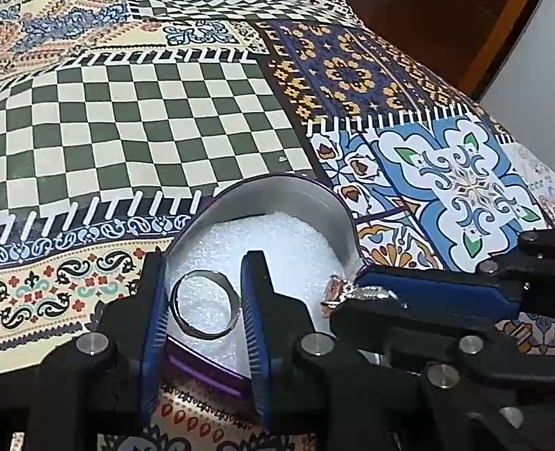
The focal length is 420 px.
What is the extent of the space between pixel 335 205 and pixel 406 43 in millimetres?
1788

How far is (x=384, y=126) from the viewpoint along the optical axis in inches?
10.86

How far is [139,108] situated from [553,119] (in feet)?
3.837

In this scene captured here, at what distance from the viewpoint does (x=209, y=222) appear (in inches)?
6.41

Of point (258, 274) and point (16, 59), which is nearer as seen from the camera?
point (258, 274)

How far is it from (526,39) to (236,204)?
1202 mm

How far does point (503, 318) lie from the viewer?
4.83 inches

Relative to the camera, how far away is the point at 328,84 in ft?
0.932

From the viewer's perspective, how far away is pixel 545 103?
973 mm

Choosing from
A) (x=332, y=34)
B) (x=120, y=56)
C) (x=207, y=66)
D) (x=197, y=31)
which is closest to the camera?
(x=120, y=56)

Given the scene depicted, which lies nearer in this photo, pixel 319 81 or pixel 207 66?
pixel 207 66

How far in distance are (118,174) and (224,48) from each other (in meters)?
0.128

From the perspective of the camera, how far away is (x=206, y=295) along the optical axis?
140 millimetres

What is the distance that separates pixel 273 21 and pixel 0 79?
215mm

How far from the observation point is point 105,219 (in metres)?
0.169

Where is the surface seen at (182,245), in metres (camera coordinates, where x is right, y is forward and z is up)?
(-0.035, 0.152, -0.008)

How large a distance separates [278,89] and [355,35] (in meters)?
0.139

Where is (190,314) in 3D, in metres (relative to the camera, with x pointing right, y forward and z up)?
(-0.028, 0.133, -0.030)

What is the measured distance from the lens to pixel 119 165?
0.613ft

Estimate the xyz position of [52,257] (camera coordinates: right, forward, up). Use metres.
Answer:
(-0.093, 0.156, -0.016)

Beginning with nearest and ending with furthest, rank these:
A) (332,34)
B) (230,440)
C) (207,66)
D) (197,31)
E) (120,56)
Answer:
(230,440) < (120,56) < (207,66) < (197,31) < (332,34)

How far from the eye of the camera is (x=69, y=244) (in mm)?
160

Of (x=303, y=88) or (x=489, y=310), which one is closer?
(x=489, y=310)
